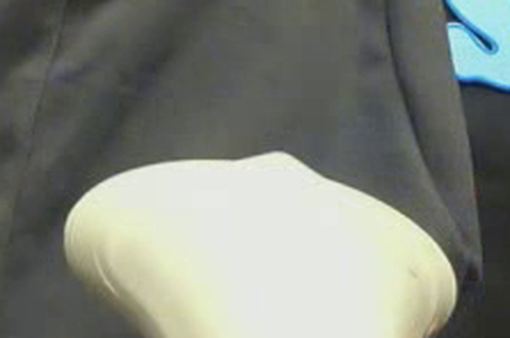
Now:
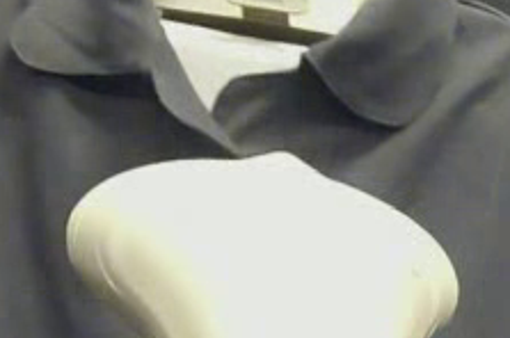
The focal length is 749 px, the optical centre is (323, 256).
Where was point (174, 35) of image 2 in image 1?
out of view
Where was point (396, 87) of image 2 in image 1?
out of view
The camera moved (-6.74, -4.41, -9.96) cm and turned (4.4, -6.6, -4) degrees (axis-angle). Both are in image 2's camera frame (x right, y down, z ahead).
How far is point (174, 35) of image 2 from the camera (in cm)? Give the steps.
Match in image 1: out of view, so can't triangulate
Depth by eye ≈ 42.2 cm
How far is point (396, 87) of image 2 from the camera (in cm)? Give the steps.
Match in image 1: out of view, so can't triangulate
Depth by eye ≈ 40.8 cm
